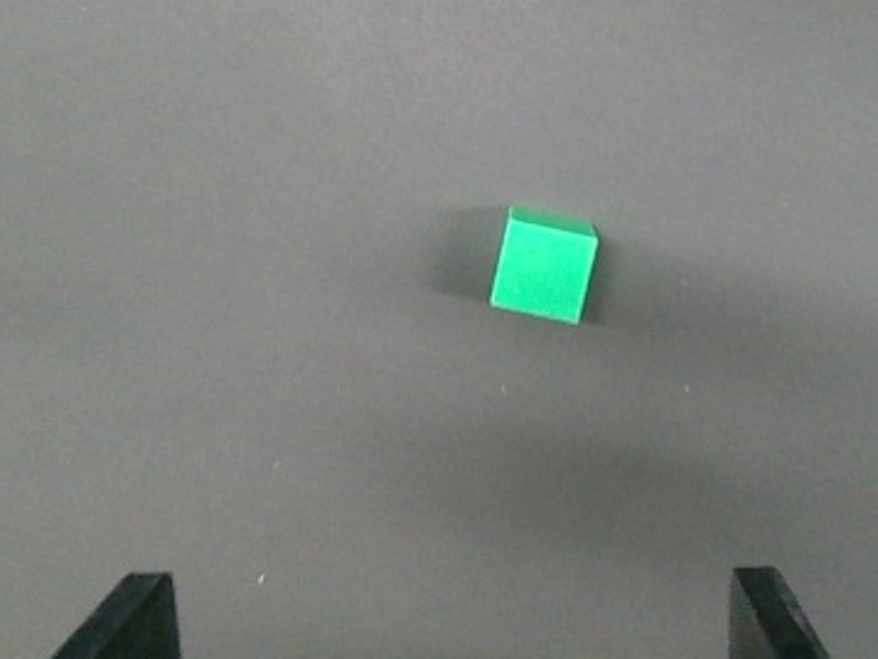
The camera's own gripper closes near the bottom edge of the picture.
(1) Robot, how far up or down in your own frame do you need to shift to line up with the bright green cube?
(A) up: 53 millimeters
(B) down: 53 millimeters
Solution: A
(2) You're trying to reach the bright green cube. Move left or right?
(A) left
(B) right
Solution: B
